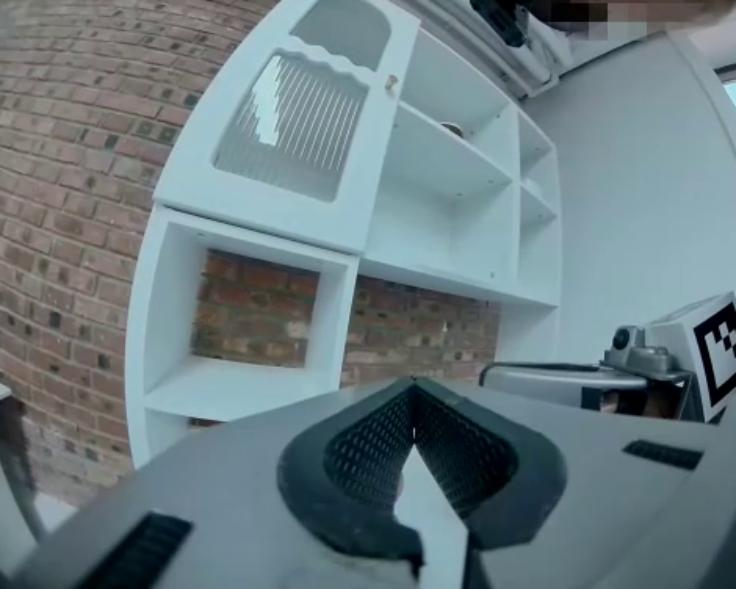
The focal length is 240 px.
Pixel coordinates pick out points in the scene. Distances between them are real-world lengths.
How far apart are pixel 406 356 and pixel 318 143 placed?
0.673m

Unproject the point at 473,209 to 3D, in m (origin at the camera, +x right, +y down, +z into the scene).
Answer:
(0.330, -0.270, 0.667)

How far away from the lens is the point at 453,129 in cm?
48.6

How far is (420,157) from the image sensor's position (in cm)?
54.4

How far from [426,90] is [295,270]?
70.4 centimetres

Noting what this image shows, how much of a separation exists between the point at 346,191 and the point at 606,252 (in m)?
1.136

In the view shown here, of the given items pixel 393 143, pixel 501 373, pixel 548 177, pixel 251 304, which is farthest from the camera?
pixel 548 177

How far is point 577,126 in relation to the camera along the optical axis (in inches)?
31.63

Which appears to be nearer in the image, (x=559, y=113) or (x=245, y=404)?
(x=245, y=404)

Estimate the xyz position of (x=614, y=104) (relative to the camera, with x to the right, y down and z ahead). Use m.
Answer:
(1.282, -1.014, 0.588)

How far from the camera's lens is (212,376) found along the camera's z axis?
1.333ft

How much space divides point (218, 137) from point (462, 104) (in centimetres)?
75.9

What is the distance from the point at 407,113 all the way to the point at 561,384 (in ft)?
1.713

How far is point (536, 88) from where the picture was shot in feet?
2.816

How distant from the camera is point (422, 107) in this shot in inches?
26.18

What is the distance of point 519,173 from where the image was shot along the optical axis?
1.788 ft

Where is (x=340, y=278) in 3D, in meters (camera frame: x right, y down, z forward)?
(-0.045, -0.026, 0.386)

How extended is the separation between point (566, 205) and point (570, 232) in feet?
0.511

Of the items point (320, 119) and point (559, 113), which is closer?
point (320, 119)

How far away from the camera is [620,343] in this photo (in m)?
0.124

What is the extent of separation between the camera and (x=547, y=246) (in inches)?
26.61

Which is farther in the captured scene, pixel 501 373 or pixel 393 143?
pixel 393 143

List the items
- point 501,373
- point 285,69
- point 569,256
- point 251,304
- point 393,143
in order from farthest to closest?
point 569,256, point 251,304, point 393,143, point 285,69, point 501,373
